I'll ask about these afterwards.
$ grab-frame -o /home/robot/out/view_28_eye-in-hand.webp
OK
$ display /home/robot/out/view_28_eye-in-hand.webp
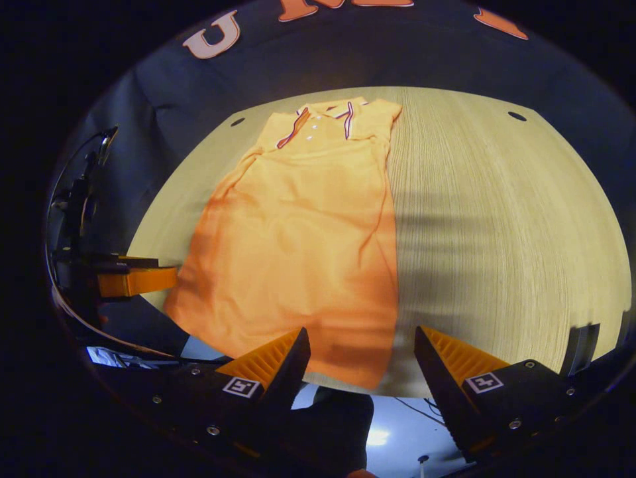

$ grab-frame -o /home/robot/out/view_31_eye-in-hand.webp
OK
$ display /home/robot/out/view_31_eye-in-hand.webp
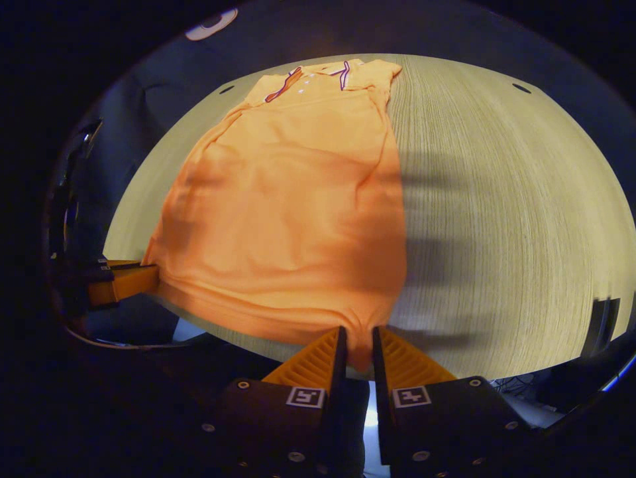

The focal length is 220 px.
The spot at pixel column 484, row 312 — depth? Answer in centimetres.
11.0 cm
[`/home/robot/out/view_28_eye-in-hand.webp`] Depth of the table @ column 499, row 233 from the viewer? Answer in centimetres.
17.4 cm
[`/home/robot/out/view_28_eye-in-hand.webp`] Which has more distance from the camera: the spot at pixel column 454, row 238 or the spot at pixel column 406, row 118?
The spot at pixel column 406, row 118
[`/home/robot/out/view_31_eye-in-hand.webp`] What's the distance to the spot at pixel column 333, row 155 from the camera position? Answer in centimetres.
18.2 cm
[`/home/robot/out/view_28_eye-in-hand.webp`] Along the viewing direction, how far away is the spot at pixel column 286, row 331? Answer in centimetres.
18.6 cm
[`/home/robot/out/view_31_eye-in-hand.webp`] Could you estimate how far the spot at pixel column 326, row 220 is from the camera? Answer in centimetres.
16.2 cm
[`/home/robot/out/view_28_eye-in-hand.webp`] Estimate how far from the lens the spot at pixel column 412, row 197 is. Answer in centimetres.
23.4 cm
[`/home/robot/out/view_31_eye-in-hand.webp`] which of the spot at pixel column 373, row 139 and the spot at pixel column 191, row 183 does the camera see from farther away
The spot at pixel column 191, row 183
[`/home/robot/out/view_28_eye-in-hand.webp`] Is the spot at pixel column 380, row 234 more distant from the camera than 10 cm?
Yes
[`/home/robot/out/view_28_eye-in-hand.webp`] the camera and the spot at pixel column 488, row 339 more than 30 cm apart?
No
